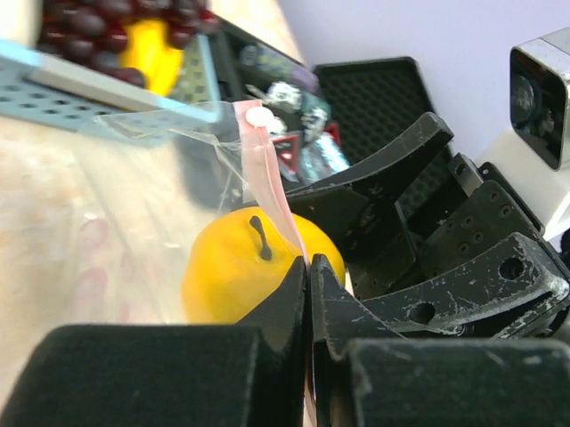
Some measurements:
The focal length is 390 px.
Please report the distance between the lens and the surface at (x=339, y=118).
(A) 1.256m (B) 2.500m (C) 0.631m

(C) 0.631m

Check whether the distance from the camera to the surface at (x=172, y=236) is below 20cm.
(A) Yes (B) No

(B) No

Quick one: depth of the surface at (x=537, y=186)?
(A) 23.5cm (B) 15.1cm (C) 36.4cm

(B) 15.1cm

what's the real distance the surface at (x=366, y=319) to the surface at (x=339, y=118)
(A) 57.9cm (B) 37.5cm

(A) 57.9cm

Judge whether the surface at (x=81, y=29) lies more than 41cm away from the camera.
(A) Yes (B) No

(B) No

